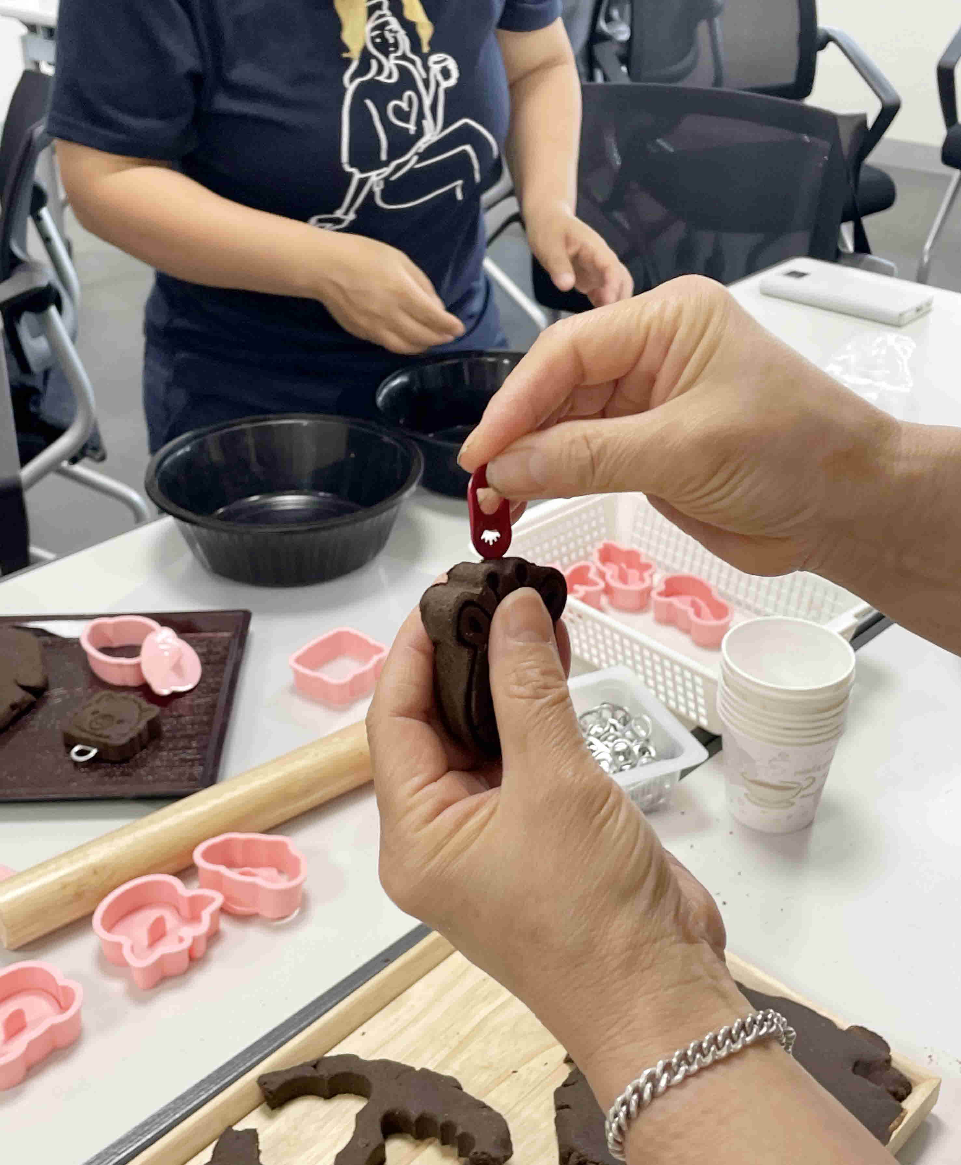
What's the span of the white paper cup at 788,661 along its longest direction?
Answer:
6.9 cm
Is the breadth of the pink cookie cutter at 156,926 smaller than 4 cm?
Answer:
no
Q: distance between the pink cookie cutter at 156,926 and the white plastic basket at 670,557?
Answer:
43.0 cm
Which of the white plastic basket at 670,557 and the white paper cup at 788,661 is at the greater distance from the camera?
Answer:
the white plastic basket
